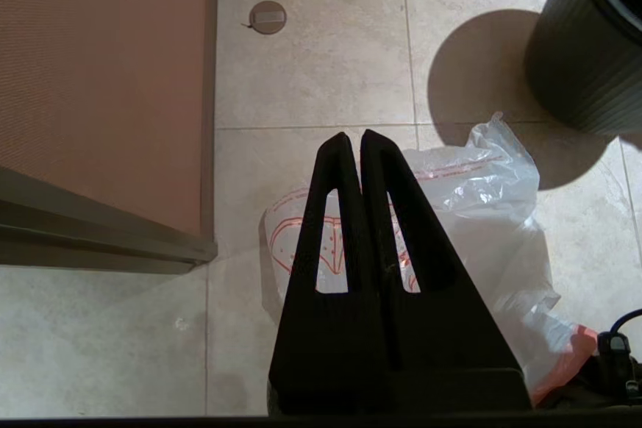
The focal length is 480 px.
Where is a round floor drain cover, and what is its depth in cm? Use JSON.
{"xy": [269, 15], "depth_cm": 74.5}
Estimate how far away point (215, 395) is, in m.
0.61
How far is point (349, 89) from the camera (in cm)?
71.6
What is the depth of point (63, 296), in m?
0.63
